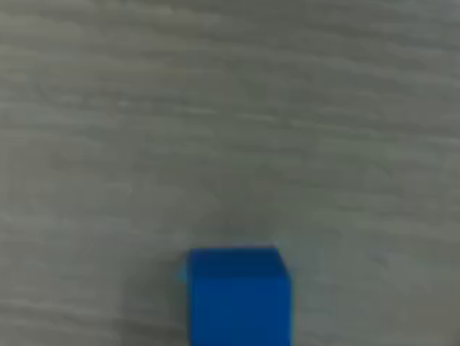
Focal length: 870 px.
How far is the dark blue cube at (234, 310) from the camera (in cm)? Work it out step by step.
Actual size ≈ 2.5 cm
Opposite edges: (189, 310), (291, 310)
Size in pixels = 291 − 189 = 102 px
Distance from the camera = focal length × actual size / size in pixels = 870 × 2.5 / 102 = 21.3 cm
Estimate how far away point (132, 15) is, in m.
0.231
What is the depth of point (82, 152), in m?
0.237
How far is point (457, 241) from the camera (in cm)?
24.4
